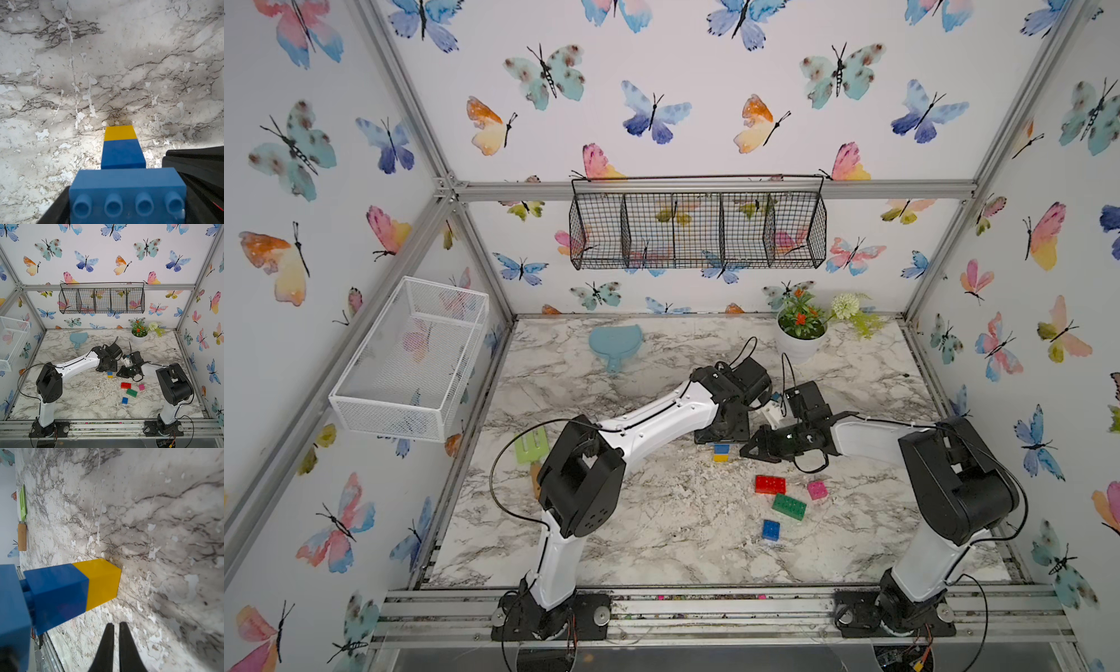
further back: the surface at (62, 129) or the long light-blue brick at pixel (128, 200):
surface at (62, 129)
far object the surface at (24, 175) vs the surface at (52, 18):
surface at (24, 175)
camera-to-surface at (73, 89) distance (inches):
6.8
the surface at (159, 115) depth (inches):
7.0
camera-to-surface at (46, 111) distance (inches):
7.0
point-to-point distance the surface at (24, 175)–the long light-blue brick at pixel (128, 200) (inches):
6.5
measured depth of the surface at (6, 136) (inches):
7.3
